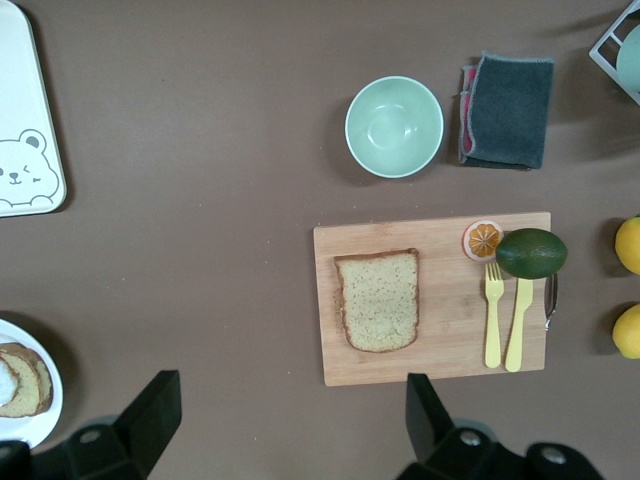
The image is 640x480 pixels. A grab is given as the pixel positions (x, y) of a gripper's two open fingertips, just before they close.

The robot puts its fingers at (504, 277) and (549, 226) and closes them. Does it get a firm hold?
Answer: Yes

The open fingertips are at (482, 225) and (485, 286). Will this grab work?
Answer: No

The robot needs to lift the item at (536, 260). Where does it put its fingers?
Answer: [[525, 220], [528, 282]]

